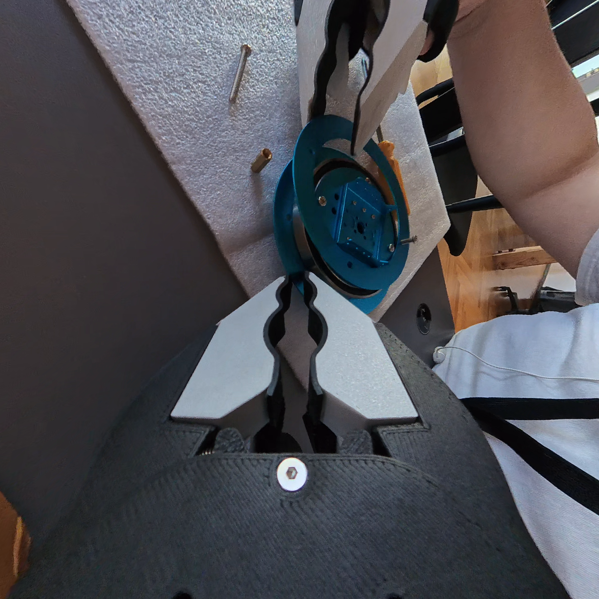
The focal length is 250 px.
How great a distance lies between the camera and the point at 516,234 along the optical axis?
12.220 feet

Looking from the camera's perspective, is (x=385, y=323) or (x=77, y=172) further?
(x=385, y=323)

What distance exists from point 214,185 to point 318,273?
0.245 ft

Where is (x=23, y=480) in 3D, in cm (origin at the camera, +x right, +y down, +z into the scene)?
(-9.6, 6.3, 8.7)

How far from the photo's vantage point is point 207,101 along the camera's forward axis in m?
0.14

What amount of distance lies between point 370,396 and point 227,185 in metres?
0.13

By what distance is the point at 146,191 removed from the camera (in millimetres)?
116

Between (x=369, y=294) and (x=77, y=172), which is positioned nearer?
(x=77, y=172)

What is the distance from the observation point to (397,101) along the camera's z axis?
0.862ft

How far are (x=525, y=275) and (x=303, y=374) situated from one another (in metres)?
4.58

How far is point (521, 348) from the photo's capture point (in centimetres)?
24.6

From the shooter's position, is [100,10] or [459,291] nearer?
[100,10]

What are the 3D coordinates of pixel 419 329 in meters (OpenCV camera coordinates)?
(0.132, 0.033, 0.276)

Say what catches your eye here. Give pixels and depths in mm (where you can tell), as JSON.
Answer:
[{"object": "orange-handled screwdriver", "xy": [393, 168]}, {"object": "blue metal disc assembly", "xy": [359, 226], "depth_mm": 171}, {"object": "white foam mat", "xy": [178, 81], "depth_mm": 126}, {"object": "long screw", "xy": [240, 73], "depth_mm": 143}, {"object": "brass standoff", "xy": [260, 160], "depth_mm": 141}]

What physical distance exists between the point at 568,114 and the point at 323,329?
1.105ft

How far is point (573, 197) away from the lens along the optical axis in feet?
0.87

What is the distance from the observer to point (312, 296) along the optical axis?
116 mm

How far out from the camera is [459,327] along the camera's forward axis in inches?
88.96
